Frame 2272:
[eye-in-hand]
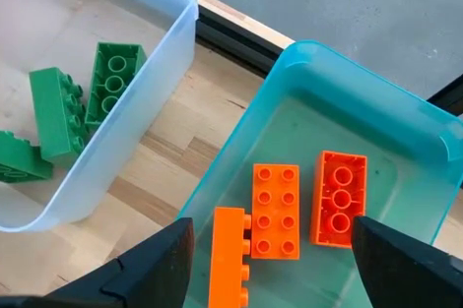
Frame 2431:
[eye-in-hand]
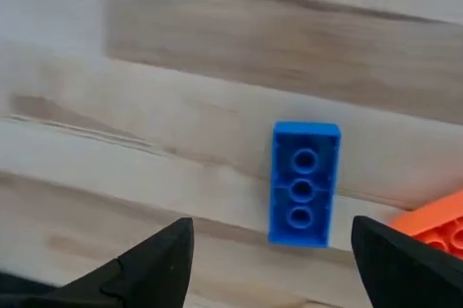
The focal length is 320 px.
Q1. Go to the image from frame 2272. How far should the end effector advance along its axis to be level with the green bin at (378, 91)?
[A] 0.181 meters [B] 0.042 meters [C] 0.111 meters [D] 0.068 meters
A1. [C]

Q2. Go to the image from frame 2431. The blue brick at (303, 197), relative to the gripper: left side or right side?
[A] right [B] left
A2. [A]

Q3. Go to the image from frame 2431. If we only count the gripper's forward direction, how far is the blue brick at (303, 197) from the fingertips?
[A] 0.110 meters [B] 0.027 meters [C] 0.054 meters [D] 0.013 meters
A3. [C]

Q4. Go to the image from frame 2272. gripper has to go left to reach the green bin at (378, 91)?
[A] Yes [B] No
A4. [B]

